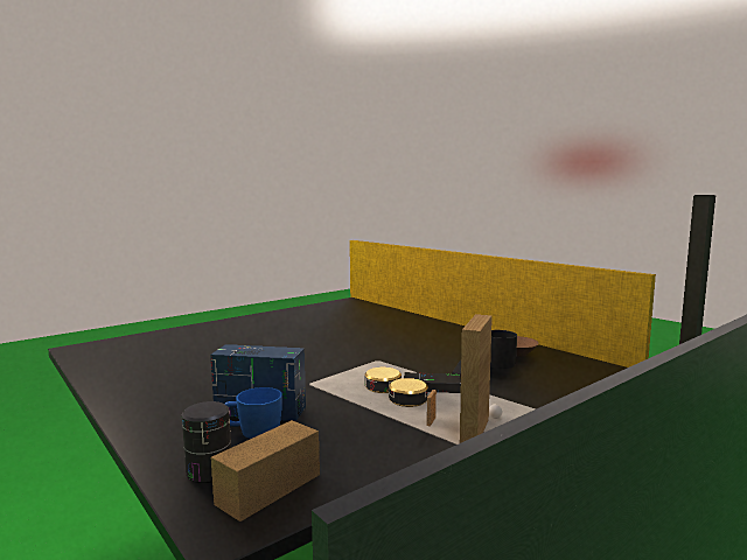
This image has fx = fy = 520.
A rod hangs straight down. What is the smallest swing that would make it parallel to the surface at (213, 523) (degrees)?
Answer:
90°
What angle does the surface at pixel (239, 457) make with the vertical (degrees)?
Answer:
90°
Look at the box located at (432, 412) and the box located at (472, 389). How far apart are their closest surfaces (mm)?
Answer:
68 millimetres
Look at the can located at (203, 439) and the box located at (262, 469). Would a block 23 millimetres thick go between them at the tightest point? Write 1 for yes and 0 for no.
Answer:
1
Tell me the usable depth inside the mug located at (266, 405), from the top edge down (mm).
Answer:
62 millimetres
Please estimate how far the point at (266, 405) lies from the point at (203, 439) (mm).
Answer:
165 millimetres
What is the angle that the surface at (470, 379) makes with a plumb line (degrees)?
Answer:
0°
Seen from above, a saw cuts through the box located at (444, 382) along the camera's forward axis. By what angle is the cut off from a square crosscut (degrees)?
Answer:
6°
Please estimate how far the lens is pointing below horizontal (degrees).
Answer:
10°
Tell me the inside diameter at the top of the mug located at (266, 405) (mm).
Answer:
80 millimetres
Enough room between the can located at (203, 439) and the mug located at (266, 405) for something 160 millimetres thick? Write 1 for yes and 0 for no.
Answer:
0
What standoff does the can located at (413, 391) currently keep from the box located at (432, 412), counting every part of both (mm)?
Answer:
57 millimetres
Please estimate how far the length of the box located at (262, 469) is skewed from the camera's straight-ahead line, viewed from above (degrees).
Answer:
39°
